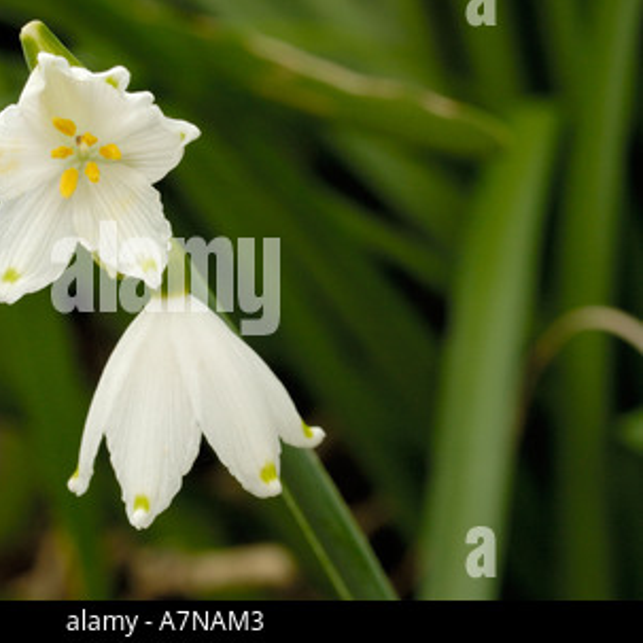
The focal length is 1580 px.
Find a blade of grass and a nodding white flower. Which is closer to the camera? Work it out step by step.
Blade of grass: at (484, 361), depth ≈ 21.9 cm
Nodding white flower: at (185, 406), depth ≈ 15.5 cm
Compare the depths: 15.5 < 21.9
Closer: nodding white flower
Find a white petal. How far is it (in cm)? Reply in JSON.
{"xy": [143, 421], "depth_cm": 15.3}
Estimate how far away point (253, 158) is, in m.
0.248
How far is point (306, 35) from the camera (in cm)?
26.7
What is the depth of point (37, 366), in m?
0.234
